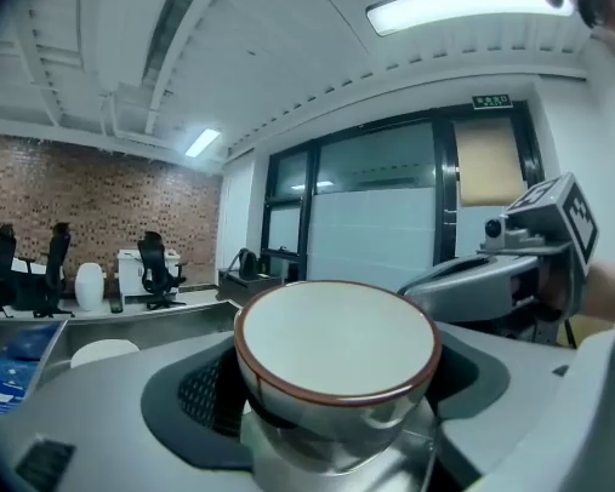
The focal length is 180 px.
How far is it from the cup located at (337, 349) over to the spot at pixel (200, 217) (m)? Answer in JSON.
Answer: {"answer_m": 4.19}
quick check: the cup located at (337, 349) or the spot at pixel (245, 244) closer to cam? Answer in JSON.
Answer: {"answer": "cup located at (337, 349)"}
How far away does the spot at pixel (483, 176) sit from the point where this was shot (m)? Answer in JSON.
Answer: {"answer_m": 1.10}
Which of the two, the spot at pixel (198, 195) or the spot at pixel (261, 86), is further from the camera? Answer in JSON.
Answer: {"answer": "spot at pixel (198, 195)"}
Find the distance between the spot at pixel (309, 251) and the camera. (Unit: m) Answer in JSON.
Answer: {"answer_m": 2.50}
